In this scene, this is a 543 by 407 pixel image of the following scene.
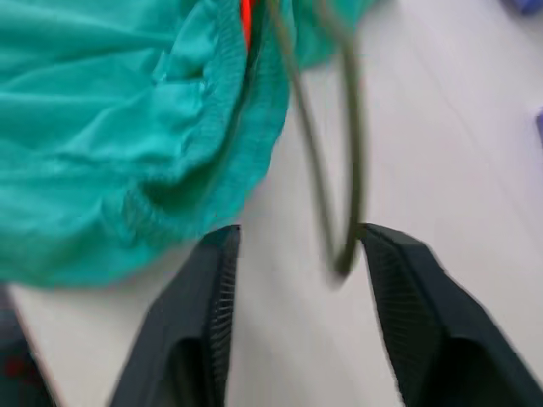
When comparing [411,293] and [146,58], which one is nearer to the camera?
[411,293]

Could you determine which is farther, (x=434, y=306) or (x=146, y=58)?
(x=146, y=58)

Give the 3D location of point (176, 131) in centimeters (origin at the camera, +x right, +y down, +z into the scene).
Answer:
(-4.7, -3.9, 17.3)

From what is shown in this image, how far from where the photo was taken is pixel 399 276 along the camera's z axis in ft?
0.24

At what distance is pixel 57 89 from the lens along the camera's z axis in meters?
0.17

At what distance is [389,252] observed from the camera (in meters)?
0.08

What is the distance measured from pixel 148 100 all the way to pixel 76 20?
0.185 ft

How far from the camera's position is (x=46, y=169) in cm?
15.3

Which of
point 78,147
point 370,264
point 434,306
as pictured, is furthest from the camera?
point 78,147

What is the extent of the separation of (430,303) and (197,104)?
0.484 ft

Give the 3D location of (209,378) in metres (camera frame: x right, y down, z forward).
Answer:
(-0.011, 0.033, 0.063)

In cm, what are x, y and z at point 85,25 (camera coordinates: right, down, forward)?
(-9.7, -9.6, 17.4)

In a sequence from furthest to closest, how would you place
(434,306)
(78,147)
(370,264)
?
(78,147) > (370,264) > (434,306)

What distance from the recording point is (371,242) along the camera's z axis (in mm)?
90

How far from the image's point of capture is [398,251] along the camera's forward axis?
7.5cm

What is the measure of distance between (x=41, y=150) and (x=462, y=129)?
1.136 feet

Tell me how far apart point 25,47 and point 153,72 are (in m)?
0.06

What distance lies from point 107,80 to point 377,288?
0.564 feet

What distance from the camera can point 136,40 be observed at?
185 millimetres

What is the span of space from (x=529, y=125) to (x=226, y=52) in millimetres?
386

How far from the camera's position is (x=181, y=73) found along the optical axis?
18.1cm

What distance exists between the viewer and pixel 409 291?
0.227 ft

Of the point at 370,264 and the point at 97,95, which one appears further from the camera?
the point at 97,95
